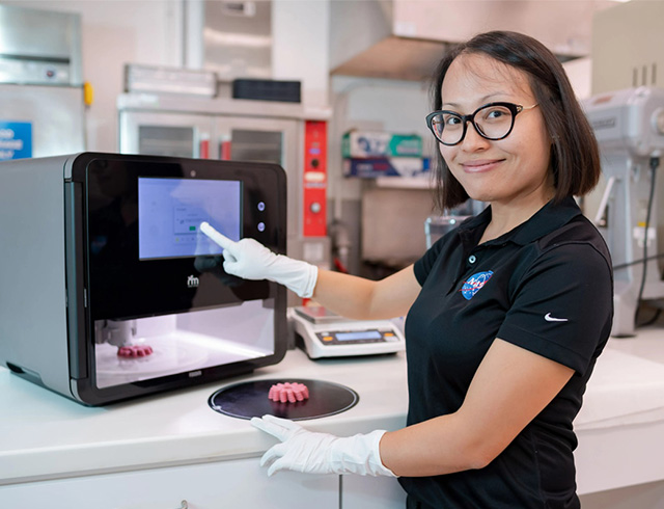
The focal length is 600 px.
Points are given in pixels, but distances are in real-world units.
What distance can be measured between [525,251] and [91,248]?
0.73 metres

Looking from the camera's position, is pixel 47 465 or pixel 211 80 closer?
pixel 47 465

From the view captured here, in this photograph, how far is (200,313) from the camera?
1.50 m

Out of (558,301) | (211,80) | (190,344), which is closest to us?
(558,301)

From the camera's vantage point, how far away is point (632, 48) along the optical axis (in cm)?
235

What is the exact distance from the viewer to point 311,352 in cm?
145

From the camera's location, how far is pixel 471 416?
880mm

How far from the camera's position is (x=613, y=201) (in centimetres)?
201

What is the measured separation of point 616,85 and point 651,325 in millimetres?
980

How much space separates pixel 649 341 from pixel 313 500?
1285 mm

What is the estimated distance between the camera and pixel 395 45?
338 centimetres

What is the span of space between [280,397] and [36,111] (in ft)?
8.70

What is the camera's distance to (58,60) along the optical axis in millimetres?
3344

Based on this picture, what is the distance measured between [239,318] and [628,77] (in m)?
1.87

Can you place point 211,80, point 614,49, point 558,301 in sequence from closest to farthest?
point 558,301 → point 614,49 → point 211,80

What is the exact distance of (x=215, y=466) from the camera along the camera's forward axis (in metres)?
1.00

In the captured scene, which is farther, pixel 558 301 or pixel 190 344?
pixel 190 344

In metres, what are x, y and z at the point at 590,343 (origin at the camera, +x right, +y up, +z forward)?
(0.37, -0.13, 0.87)

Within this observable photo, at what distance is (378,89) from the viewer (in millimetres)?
4305

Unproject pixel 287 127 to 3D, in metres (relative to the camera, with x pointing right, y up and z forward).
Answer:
(-0.26, 0.75, 3.56)

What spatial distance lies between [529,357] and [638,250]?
134 cm

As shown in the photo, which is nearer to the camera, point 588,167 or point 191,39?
point 588,167

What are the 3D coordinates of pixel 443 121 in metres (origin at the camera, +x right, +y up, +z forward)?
(0.20, 0.24, 1.08)
